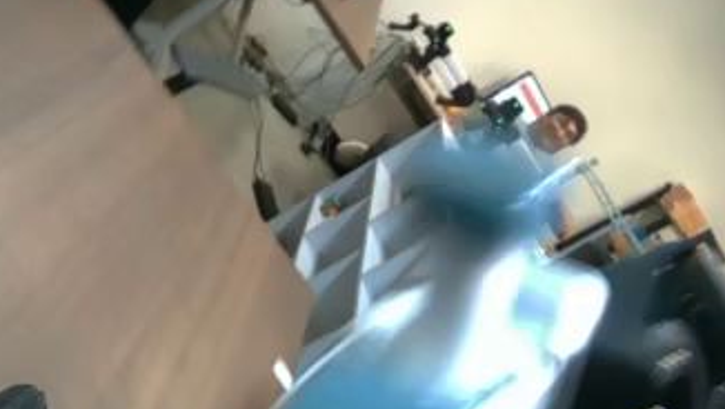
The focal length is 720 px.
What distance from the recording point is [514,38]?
3801mm

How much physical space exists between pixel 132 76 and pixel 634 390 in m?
0.75

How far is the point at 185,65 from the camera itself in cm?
109.4

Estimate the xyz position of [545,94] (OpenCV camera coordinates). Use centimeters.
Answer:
(99.8, -60.2, 390.3)

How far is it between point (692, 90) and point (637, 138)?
0.39 metres

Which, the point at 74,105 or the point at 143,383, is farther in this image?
the point at 74,105

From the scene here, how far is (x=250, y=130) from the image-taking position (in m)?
2.88

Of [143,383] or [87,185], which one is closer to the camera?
[143,383]

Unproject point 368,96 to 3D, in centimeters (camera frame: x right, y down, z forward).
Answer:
(2.6, -50.3, 333.4)

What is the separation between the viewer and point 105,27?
84.9cm

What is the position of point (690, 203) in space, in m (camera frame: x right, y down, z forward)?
(1.804, -0.010, 3.970)

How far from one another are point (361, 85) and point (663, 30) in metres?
1.78

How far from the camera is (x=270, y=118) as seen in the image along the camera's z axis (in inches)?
122.28

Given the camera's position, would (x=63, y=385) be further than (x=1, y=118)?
No

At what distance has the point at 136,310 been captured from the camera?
2.110 feet

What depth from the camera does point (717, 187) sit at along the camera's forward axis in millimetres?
4107

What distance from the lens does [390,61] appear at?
10.343 ft

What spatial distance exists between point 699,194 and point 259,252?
12.438 ft

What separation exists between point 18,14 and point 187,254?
294mm

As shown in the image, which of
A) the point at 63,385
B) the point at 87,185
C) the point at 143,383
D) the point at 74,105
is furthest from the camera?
the point at 74,105

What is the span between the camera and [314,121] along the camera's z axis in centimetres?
323.9

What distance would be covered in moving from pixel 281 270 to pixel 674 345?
75.6 cm

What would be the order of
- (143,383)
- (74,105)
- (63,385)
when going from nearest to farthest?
(63,385)
(143,383)
(74,105)
